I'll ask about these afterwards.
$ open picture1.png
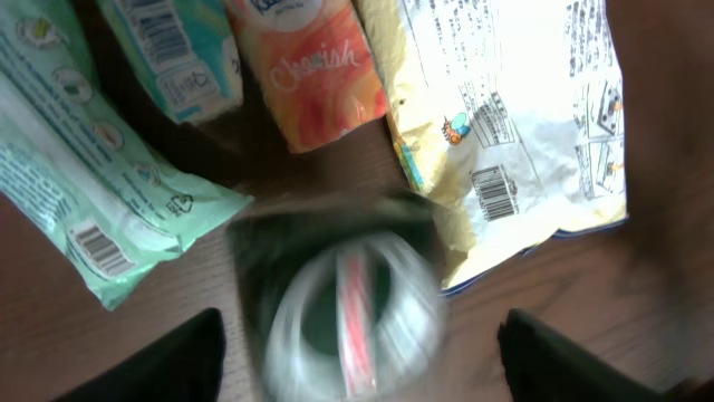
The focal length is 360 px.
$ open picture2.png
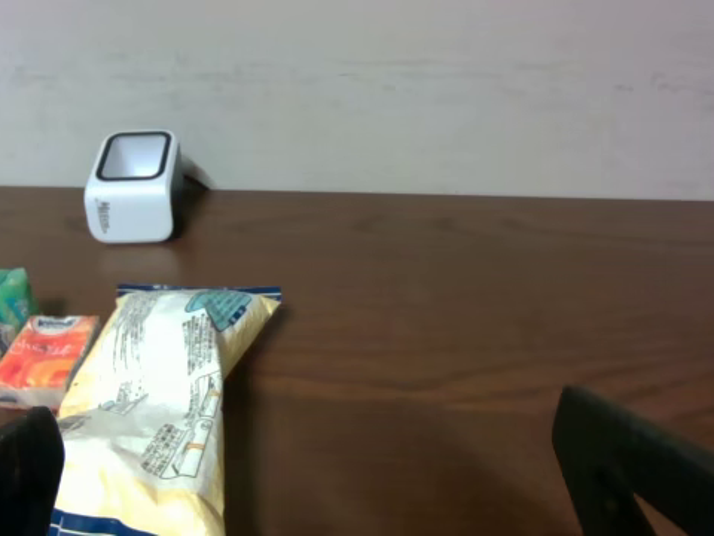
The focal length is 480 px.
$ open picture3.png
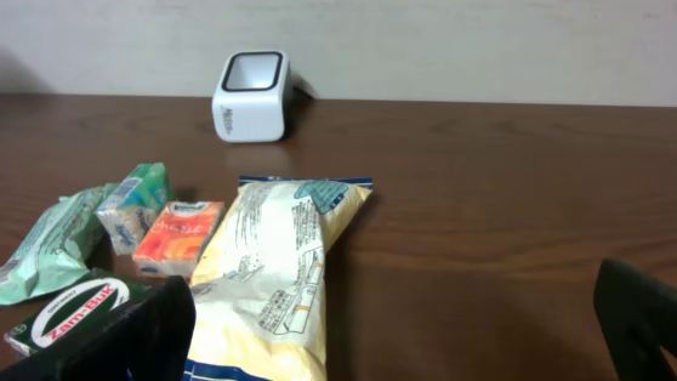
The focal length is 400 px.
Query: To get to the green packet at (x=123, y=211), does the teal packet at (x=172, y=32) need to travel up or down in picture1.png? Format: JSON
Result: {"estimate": "down"}
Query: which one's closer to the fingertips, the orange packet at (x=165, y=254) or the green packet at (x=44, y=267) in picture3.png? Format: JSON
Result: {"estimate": "orange packet"}
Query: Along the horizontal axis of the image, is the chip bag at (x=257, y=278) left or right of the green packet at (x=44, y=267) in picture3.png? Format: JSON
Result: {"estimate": "right"}
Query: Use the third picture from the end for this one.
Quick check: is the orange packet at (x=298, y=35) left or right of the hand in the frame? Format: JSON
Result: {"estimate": "left"}
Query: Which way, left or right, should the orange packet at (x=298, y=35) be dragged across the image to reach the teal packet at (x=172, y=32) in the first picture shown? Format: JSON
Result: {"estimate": "left"}
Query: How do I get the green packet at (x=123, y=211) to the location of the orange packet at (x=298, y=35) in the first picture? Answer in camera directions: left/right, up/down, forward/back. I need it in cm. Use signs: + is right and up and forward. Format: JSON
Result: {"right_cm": 6.6, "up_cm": 7.4, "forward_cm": 1.4}
